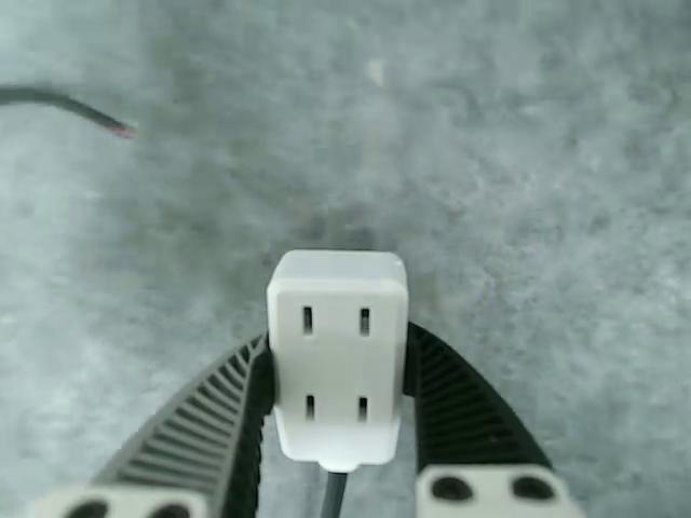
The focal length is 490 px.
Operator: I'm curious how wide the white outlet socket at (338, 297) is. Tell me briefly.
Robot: 3.0 centimeters wide.
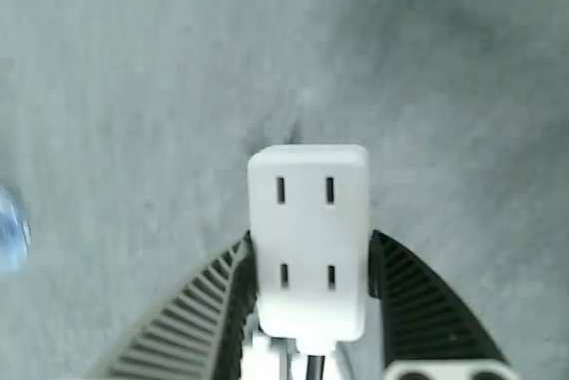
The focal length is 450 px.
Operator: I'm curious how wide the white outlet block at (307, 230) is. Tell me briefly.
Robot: 3.0 centimeters wide.
